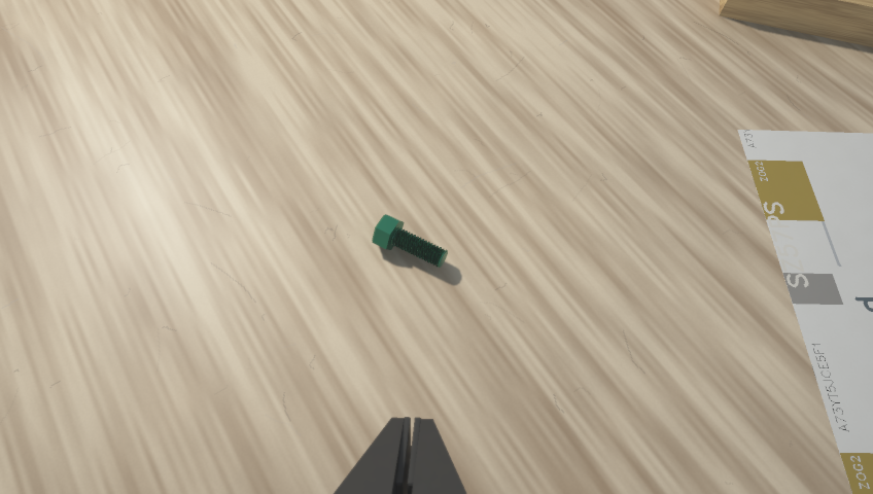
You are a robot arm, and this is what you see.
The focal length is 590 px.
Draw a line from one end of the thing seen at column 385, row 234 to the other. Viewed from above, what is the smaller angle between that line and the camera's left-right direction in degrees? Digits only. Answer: 28
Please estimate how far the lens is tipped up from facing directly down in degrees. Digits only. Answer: 30
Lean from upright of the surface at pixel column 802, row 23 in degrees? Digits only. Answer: 0
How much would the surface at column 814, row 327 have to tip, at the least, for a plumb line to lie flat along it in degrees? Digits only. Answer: 90
